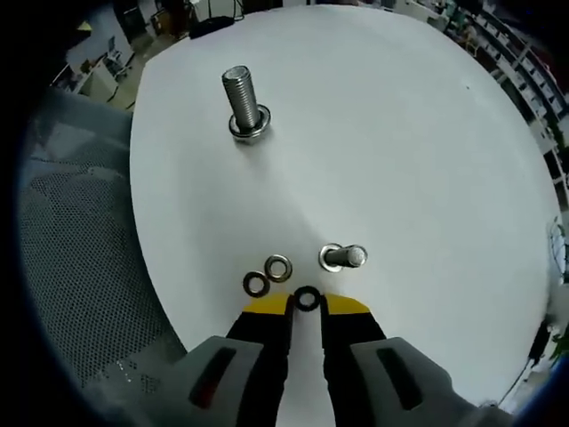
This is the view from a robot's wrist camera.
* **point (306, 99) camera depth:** 16.9 centimeters
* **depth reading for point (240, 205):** 14.0 centimeters
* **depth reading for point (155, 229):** 13.3 centimeters
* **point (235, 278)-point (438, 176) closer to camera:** point (235, 278)
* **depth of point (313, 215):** 13.9 centimeters
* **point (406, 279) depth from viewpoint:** 12.7 centimeters
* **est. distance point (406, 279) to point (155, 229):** 22.0 centimeters
